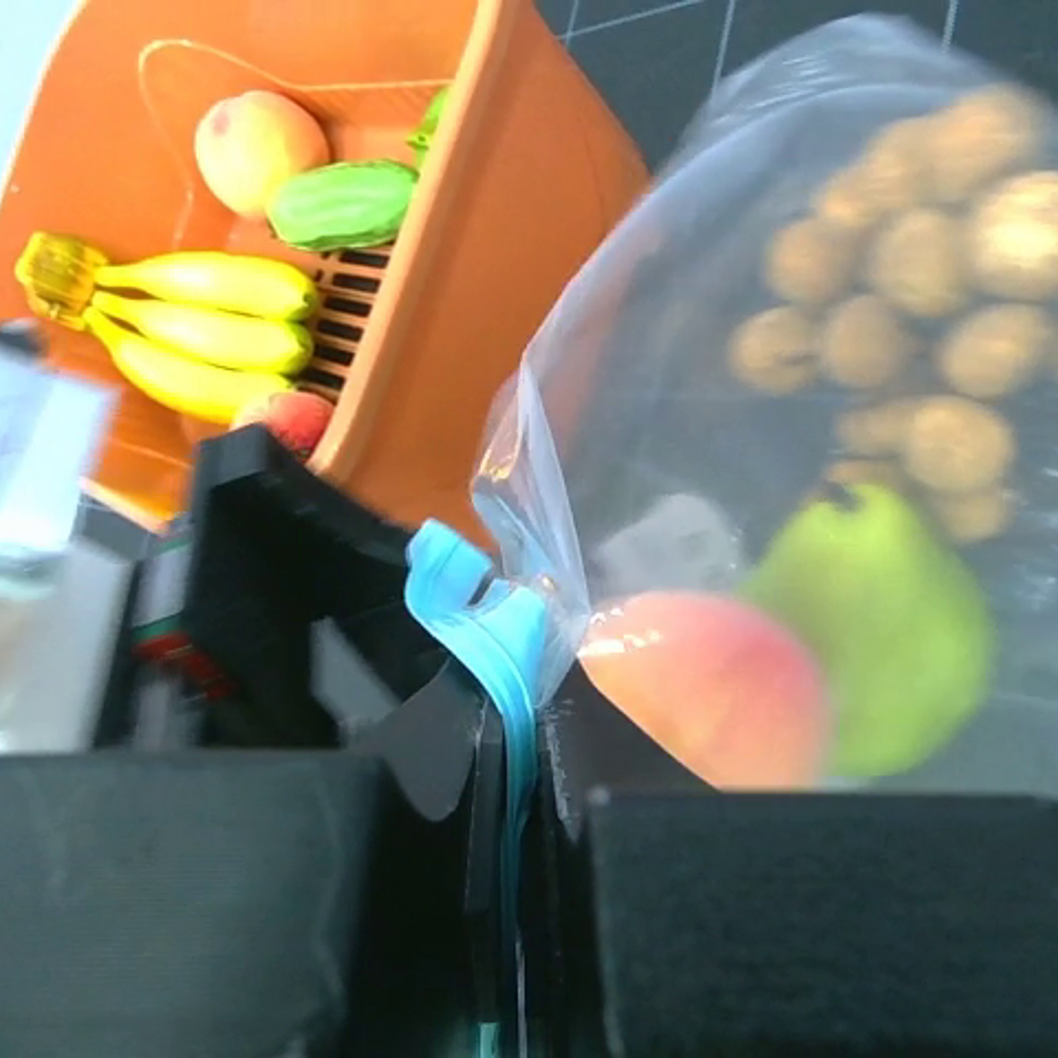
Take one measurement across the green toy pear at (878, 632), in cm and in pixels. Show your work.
True size ≈ 8.7 cm
Endpoints: (814, 501), (936, 748)
Size in pixels = √((936 − 814)² + (748 − 501)²) = 275 px
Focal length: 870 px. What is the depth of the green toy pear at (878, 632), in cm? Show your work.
Distance from the camera = focal length × true size / size in pixels = 870 × 8.7 / 275 = 27.5 cm
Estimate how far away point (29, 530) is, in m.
0.11
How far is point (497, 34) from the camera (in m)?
0.28
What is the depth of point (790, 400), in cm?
29.1
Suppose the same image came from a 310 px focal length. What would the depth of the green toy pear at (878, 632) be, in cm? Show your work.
Distance from the camera = focal length × true size / size in pixels = 310 × 8.7 / 275 = 9.8 cm
